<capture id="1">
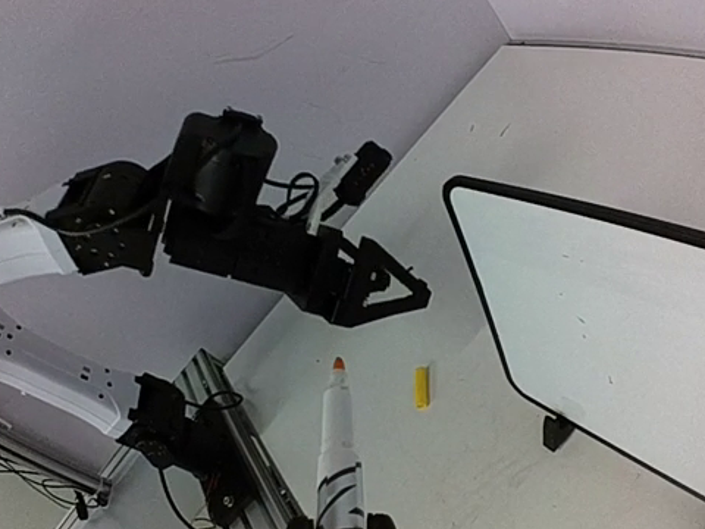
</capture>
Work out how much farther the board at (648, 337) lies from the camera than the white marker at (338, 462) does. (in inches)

Estimated 4.9 in.

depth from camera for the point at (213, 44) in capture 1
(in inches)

Somewhere near 24.1 in.

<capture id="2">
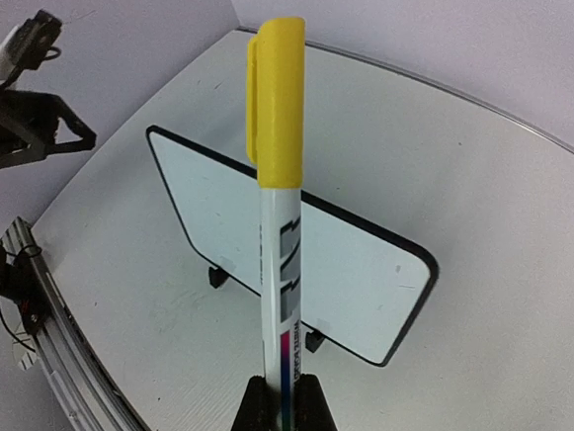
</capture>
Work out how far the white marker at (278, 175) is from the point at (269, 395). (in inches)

Straight line: 2.1 in.

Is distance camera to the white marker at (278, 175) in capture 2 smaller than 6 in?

Yes.

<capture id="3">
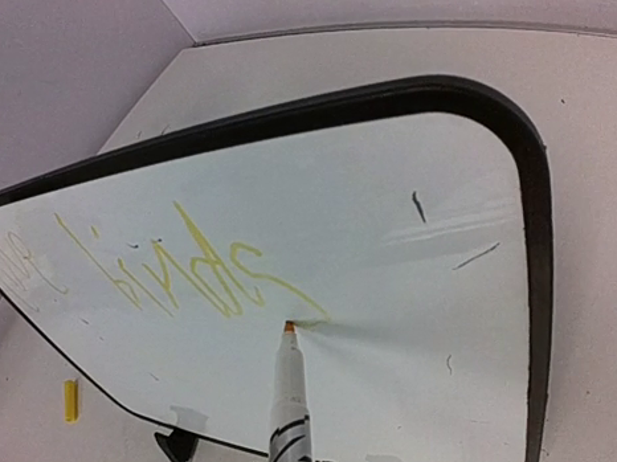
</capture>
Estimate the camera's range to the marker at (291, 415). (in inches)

Looks like 4.0 in.

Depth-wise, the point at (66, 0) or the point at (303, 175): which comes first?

The point at (303, 175) is the nearer one.

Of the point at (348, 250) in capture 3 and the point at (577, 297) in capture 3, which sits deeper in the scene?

It would be the point at (577, 297) in capture 3.

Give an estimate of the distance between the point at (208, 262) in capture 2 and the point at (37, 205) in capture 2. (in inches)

Just about 20.1 in.

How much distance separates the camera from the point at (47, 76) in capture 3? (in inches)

23.7 in or so.

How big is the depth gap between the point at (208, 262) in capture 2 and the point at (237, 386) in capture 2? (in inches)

About 2.9 in further away.

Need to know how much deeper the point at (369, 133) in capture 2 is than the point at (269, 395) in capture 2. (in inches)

Something like 17.5 in.

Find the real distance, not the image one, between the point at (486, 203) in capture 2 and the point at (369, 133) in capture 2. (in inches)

My estimate is 8.3 in.

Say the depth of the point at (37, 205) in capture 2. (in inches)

I'd estimate 25.2 in.

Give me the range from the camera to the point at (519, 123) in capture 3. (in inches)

About 2.7 in.

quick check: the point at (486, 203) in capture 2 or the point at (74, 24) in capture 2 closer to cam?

Looks like the point at (486, 203) in capture 2.

